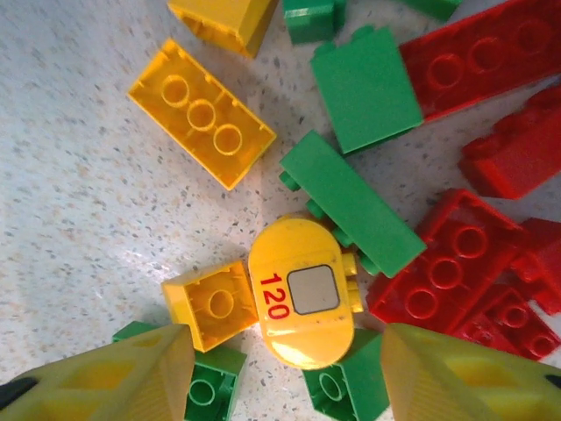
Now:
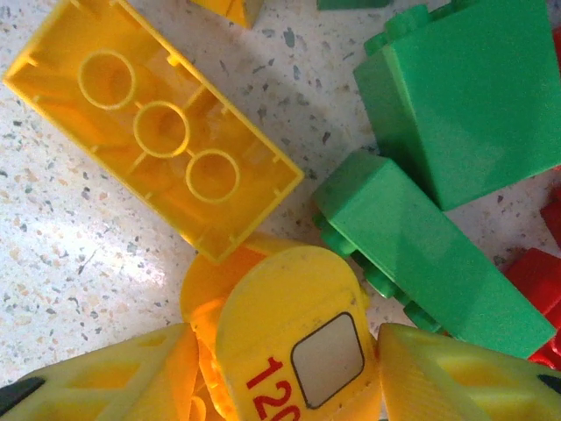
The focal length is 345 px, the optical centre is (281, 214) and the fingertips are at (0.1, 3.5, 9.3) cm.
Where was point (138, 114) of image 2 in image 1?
[190, 107]
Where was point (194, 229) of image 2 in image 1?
[215, 168]
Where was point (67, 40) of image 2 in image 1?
[157, 74]
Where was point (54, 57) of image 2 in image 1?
[151, 82]
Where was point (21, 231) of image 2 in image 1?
[123, 184]
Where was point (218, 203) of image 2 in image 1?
[230, 155]
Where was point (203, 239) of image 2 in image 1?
[221, 174]
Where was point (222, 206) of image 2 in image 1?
[232, 157]
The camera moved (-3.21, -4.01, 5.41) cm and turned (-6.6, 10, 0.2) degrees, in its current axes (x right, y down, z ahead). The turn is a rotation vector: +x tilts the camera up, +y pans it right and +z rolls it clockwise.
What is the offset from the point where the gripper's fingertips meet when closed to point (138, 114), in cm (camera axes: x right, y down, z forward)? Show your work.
Same point in image 1: (190, 107)
Lens distortion: small
Without the rotation = (190, 107) rotated by (6.6, -10, -0.2) degrees = (115, 53)
Disparity in y = 53 - 114 = -61 px
Pixels from centre = 53 - 214 = -161 px
Depth = (focal length * move down - pixels from centre * move ahead) / disparity = (345 * (-4.01) - (-161) * 5.41) / (-61) = (-1383.45 - (-871.01)) / (-61) = -512.44 / (-61) = 8.4 cm
Right of the camera = (x - centre x) * depth / focal length = (138 - 281) * 8.4 / 345 = -3.5 cm
Down from the camera = (y - centre y) * depth / focal length = (114 - 214) * 8.4 / 345 = -2.4 cm
Offset = (right, down, depth) - fingertips = (-3.5, -2.4, 8.4) - (0.1, 3.5, 9.3) = (-3.6, -5.9, -0.9) cm
Between the fingers? no
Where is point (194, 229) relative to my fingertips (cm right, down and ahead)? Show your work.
Same point in image 1: (215, 168)
Lens distortion: small
Without the rotation = (215, 168) rotated by (6.6, -10, -0.2) degrees = (147, 123)
Disparity in y = 123 - 229 = -106 px
Pixels from centre = 123 - 214 = -91 px
Depth = (focal length * move down - pixels from centre * move ahead) / disparity = (345 * (-4.01) - (-91) * 5.41) / (-106) = (-1383.45 - (-492.31)) / (-106) = -891.14 / (-106) = 8.4 cm
Right of the camera = (x - centre x) * depth / focal length = (194 - 281) * 8.4 / 345 = -2.1 cm
Down from the camera = (y - centre y) * depth / focal length = (229 - 214) * 8.4 / 345 = 0.4 cm
Offset = (right, down, depth) - fingertips = (-2.1, 0.4, 8.4) - (0.1, 3.5, 9.3) = (-2.2, -3.1, -0.9) cm
Between the fingers? no
